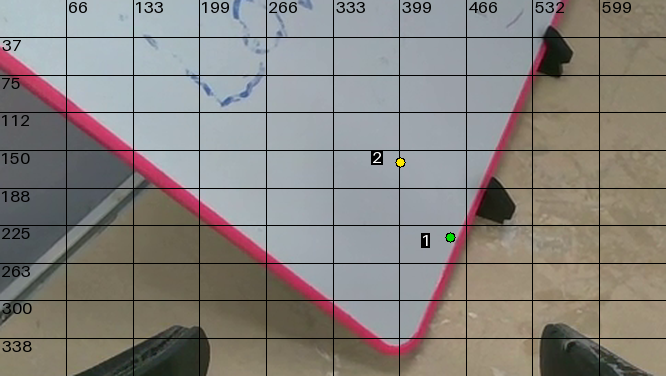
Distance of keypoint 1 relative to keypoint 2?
I get 2.4 in.
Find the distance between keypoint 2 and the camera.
Roughly 13.7 in from the viewpoint.
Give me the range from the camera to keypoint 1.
Looks like 14.5 in.
